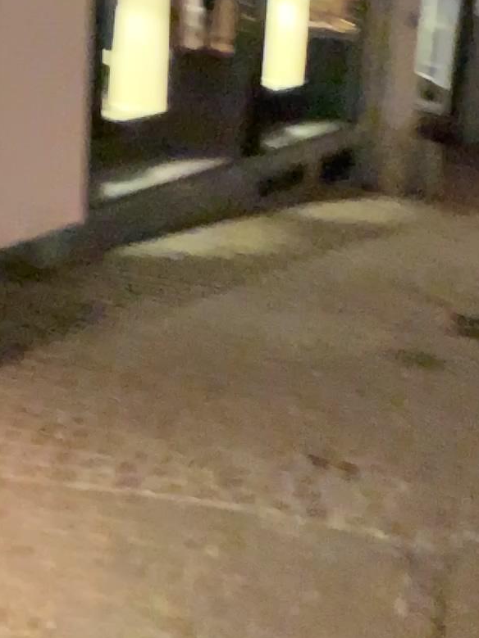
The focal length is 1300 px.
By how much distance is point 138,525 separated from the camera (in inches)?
133

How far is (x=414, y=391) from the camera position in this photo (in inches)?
190

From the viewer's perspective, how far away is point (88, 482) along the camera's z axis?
12.0 feet

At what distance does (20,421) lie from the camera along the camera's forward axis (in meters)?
4.10

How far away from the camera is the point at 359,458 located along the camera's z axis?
13.3ft
